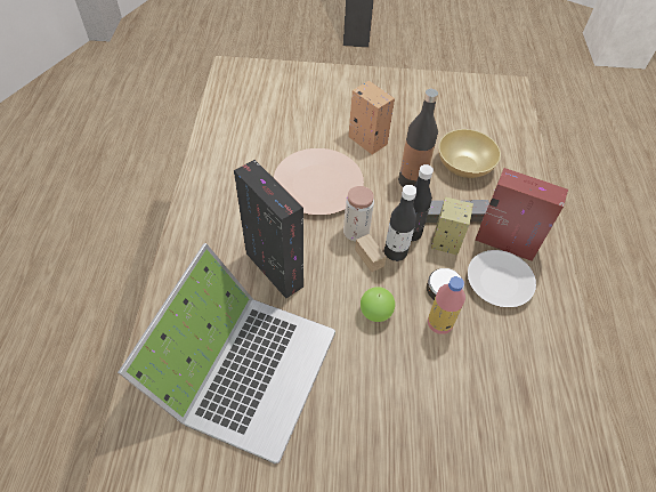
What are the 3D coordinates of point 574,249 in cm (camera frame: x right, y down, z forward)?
(110.8, 1.5, 247.8)

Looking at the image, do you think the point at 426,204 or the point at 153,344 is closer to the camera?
the point at 153,344

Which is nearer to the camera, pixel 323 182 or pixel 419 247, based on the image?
pixel 419 247

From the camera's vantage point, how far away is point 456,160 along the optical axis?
5.215ft

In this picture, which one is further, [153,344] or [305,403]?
[305,403]

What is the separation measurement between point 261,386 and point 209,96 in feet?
3.187

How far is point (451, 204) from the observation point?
1.328 m

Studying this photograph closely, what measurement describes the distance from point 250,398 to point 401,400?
31.5 centimetres

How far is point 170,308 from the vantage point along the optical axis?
109.0cm

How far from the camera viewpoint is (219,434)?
110.3 centimetres

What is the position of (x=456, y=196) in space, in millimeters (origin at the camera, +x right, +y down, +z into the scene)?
(353, -134, 1512)

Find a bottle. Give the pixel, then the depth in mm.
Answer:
[446,306], 1168 mm

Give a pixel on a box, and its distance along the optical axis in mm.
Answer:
[270,227], 1136 mm

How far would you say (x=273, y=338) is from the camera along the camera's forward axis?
4.036 feet

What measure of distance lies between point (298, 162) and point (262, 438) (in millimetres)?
766

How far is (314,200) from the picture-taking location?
148.2 cm

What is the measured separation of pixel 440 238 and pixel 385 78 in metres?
0.698

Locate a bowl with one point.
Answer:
(469, 153)

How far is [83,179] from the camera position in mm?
2627

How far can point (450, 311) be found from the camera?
1178 millimetres
